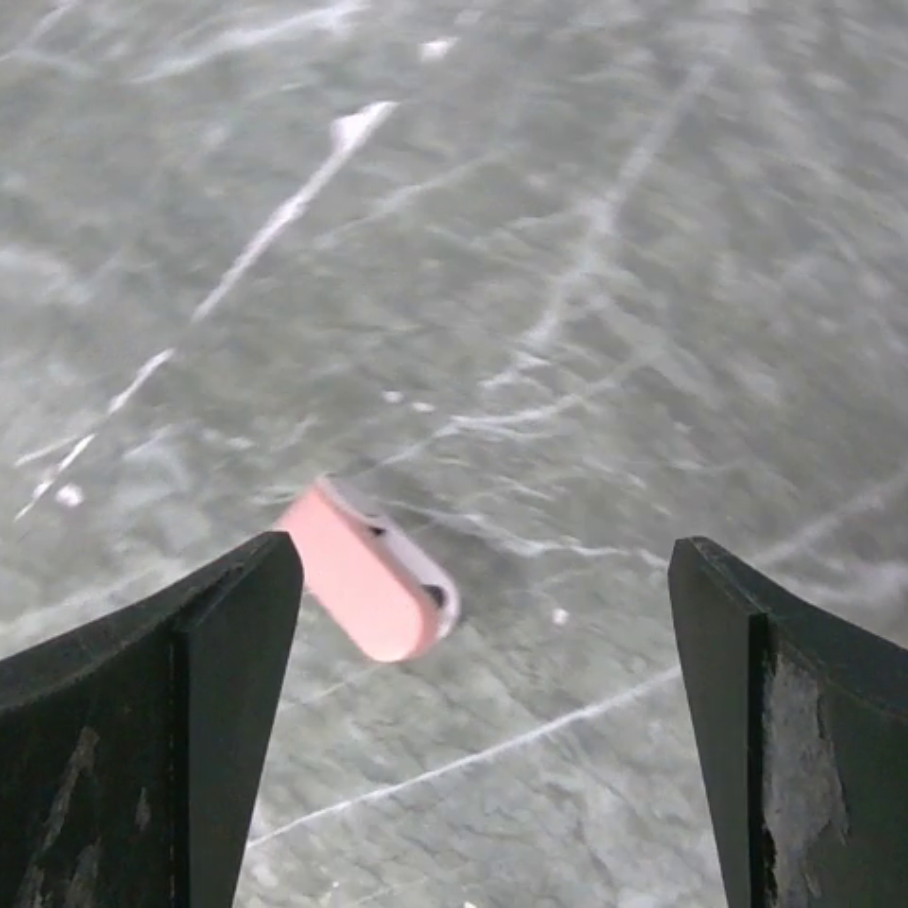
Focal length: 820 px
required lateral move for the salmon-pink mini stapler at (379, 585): Left
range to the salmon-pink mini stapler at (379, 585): 24.0 centimeters
